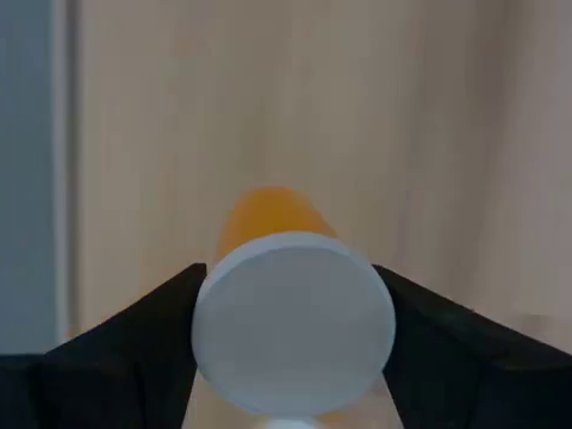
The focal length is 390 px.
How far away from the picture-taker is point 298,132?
0.726 ft

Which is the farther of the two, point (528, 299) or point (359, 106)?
point (528, 299)

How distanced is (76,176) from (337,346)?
0.22m

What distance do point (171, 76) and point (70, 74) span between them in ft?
0.21

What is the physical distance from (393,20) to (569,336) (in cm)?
23.5

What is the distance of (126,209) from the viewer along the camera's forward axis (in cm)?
23.6

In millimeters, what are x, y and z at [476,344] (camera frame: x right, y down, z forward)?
(31, 21, 65)

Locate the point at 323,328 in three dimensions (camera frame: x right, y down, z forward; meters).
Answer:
(0.008, 0.024, 0.083)

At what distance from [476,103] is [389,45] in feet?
0.26

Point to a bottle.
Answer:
(272,221)

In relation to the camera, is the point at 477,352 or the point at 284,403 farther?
the point at 284,403

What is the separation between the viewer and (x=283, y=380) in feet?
0.28

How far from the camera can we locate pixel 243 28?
0.21m

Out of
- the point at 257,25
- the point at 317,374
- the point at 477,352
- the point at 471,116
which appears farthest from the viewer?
the point at 471,116

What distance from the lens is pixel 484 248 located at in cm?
26.6

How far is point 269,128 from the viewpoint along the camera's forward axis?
22.2 cm

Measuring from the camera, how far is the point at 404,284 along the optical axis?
0.305ft

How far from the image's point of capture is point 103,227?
0.784ft
